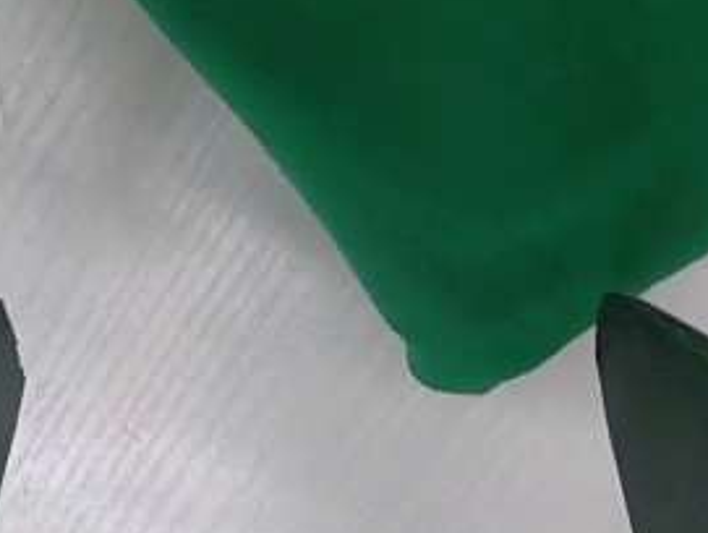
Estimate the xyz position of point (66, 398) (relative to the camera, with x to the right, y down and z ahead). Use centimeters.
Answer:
(-5.8, 2.7, 20.4)

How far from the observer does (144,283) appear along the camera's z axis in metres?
0.194

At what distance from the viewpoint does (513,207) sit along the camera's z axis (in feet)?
0.552

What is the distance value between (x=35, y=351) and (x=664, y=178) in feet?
0.401

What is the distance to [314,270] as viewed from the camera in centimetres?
19.4

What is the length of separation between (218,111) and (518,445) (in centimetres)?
9.2

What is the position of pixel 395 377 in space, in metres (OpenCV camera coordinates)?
(0.008, 0.022, 0.204)

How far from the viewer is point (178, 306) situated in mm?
196

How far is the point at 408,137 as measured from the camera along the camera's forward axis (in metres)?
0.164

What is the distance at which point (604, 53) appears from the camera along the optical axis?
16.1cm

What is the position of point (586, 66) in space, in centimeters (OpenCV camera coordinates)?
(3.7, -3.2, 16.2)

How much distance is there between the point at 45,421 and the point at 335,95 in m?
0.095

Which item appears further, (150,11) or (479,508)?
(479,508)

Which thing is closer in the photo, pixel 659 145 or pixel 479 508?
pixel 659 145

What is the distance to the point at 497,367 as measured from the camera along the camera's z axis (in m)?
0.182

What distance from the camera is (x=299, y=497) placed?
0.215 m

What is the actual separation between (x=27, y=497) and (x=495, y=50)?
0.441 feet

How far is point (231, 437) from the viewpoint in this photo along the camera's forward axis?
0.209 meters

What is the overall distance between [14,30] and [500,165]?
0.087 m

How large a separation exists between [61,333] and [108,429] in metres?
0.024
